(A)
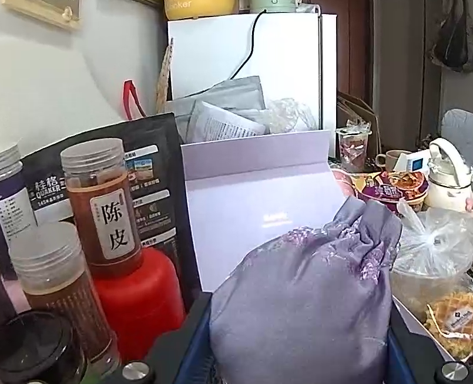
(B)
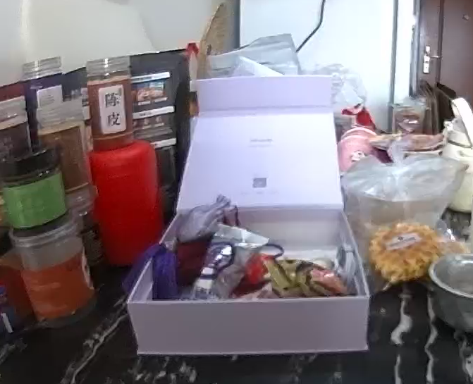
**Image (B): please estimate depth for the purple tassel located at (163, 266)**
About 457 millimeters

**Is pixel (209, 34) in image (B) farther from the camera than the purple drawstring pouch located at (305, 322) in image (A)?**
Yes

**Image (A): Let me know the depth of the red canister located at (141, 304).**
About 303 millimeters

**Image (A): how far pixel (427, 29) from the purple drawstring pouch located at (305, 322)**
About 3292 millimeters

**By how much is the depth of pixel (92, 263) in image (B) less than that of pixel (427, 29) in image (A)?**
2057 millimeters

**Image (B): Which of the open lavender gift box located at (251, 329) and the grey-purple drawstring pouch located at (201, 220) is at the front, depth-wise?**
The open lavender gift box

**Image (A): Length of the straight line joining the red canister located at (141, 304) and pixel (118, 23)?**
About 741 millimeters

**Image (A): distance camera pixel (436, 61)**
About 2026 millimeters

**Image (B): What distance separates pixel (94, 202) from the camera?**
About 524 millimeters

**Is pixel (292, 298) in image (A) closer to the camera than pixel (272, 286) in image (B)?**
Yes

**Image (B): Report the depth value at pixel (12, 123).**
About 454 millimeters

